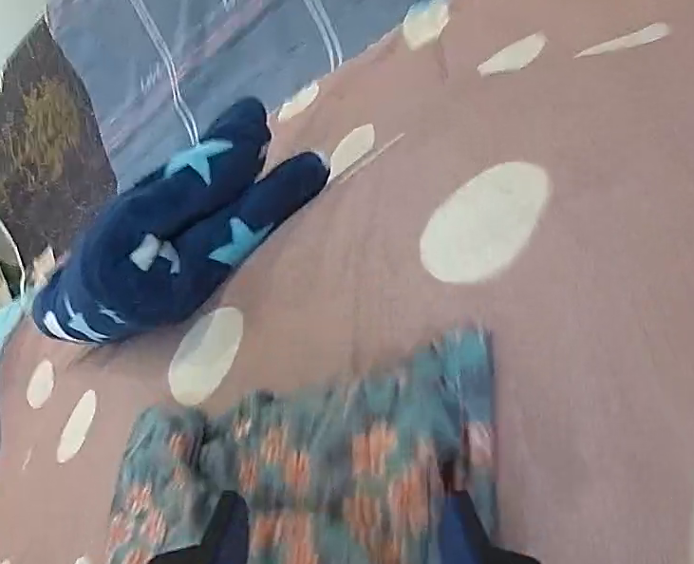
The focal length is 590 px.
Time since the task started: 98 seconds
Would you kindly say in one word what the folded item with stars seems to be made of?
Fabric

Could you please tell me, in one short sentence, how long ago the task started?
The task started 98 seconds ago.

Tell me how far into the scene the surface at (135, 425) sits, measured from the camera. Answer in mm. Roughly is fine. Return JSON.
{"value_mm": 368}

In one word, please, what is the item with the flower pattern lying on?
Bedspread

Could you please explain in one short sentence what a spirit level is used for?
A spirit level is used to check whether a surface is perfectly horizontal or vertical.

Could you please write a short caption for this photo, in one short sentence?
A folded navy item with stars and a floral cloth lie on a pink spotted bedspread.

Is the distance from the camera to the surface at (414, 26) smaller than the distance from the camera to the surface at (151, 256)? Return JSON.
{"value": false}

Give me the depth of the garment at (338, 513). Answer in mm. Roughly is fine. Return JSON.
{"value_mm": 201}

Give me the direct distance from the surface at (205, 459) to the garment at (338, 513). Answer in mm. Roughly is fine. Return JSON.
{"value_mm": 109}

